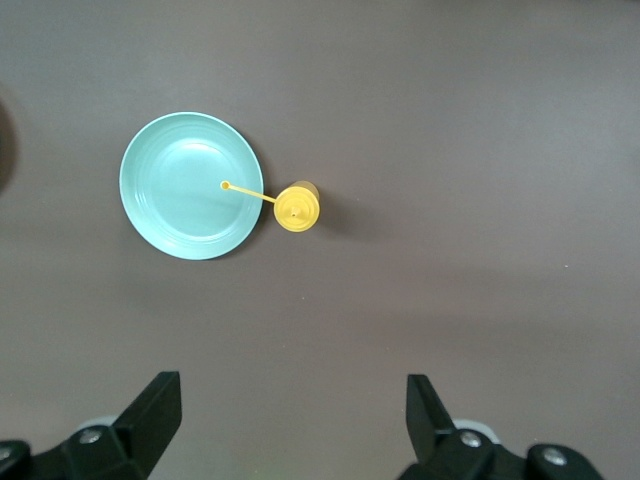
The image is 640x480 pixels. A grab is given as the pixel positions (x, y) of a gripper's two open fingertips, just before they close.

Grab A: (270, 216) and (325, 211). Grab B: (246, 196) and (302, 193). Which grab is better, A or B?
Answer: A

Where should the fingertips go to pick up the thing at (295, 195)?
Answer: [[275, 184], [319, 230]]

